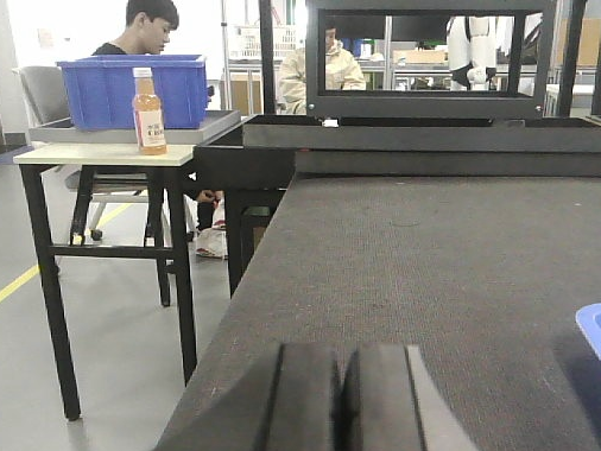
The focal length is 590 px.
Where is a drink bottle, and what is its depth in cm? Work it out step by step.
Location: (146, 113)
Opposite edges: (143, 69), (153, 154)
Span in pixels = sqrt((153 - 143)^2 + (154 - 69)^2) = 86 px
Actual span: about 18.0 cm
Distance = focal length * actual span / span in pixels = 590 * 18.0 / 86 = 123.5 cm
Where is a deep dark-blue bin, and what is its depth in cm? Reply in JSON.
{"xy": [132, 89], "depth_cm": 139.0}
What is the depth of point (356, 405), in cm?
9.3
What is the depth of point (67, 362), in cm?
152.3
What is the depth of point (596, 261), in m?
0.629
